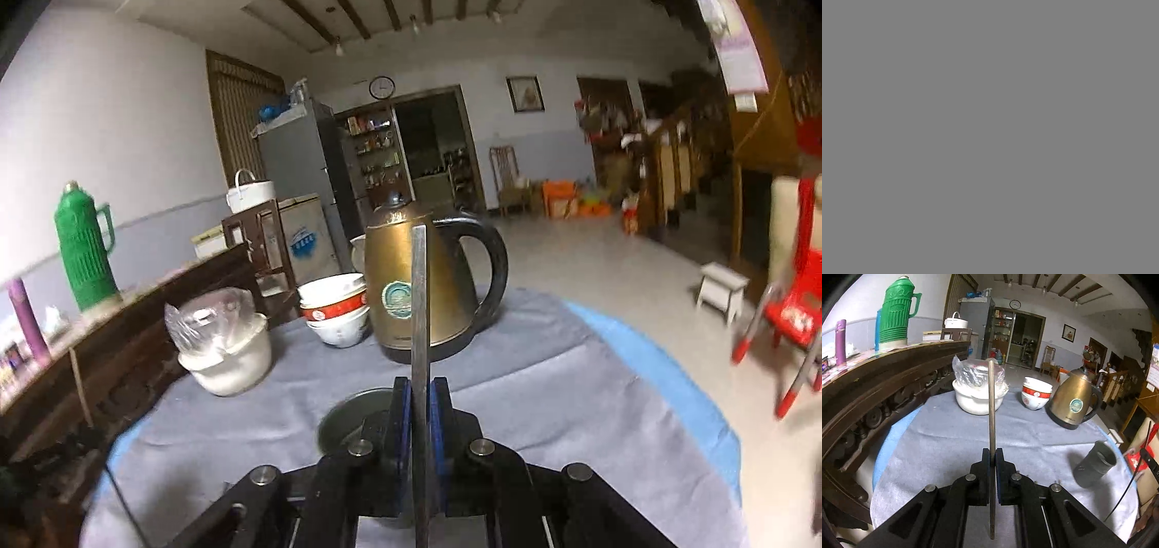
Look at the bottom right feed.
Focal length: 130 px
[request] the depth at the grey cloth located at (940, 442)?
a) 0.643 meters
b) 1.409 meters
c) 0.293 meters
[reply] c
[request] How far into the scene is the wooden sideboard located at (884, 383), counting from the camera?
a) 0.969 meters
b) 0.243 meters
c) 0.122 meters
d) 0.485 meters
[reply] b
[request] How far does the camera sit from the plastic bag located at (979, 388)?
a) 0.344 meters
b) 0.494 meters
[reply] a
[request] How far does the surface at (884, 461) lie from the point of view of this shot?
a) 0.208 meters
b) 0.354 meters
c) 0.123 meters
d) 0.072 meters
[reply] a
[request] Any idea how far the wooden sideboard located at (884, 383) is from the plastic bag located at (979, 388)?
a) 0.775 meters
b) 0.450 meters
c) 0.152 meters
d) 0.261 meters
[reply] d
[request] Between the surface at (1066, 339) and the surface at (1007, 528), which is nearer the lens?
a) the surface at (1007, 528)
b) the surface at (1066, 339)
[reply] a
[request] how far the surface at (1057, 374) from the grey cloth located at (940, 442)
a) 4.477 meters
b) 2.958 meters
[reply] a
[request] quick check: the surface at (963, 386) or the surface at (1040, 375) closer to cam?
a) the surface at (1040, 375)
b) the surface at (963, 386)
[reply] b
